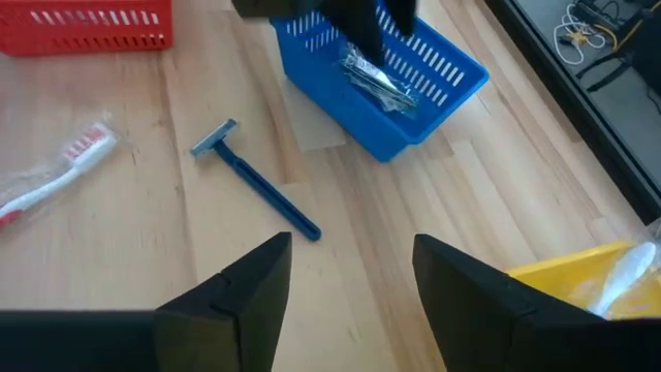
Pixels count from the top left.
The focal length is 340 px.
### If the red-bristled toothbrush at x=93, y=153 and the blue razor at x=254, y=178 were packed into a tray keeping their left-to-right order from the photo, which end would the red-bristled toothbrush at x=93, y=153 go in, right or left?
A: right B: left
B

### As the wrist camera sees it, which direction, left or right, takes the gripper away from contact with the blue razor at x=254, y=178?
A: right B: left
A

